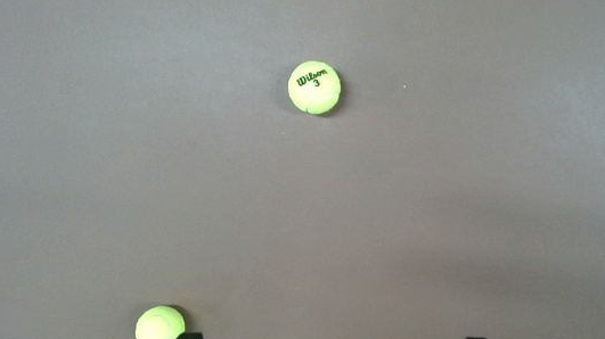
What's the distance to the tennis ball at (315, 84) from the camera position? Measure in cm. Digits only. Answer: 56.4
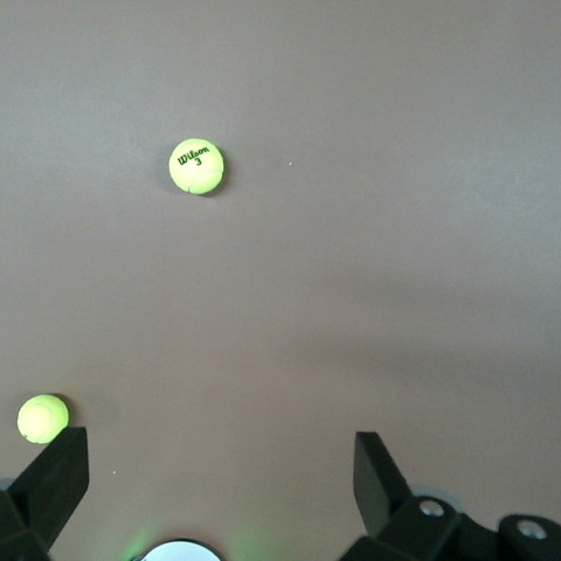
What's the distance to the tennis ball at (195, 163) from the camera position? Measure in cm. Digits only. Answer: 55.7
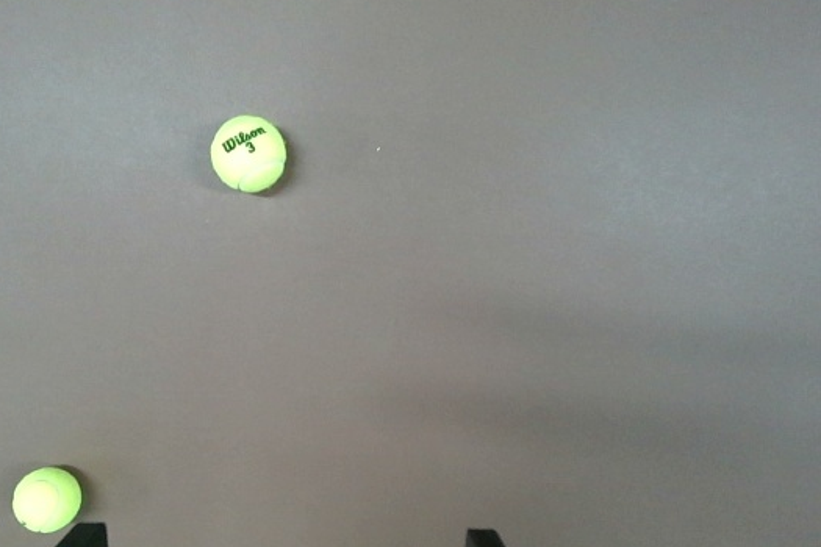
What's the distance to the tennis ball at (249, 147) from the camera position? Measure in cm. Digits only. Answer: 53.9
